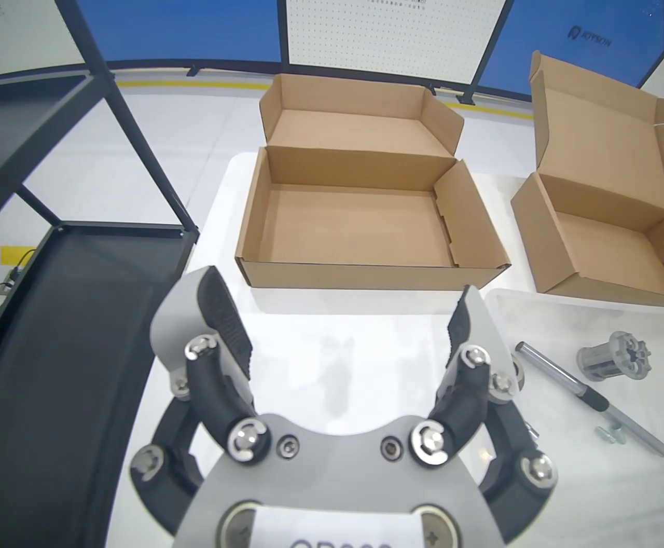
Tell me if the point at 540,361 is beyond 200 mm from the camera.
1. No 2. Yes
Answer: 2
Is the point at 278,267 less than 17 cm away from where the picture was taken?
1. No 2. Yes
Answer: 1
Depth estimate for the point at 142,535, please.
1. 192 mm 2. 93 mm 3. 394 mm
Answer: 1
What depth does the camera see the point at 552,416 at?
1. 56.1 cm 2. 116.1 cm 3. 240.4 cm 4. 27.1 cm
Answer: 4
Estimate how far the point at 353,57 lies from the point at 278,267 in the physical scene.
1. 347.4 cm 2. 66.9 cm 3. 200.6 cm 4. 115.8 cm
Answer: 3
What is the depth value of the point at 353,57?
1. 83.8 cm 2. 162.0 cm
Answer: 2
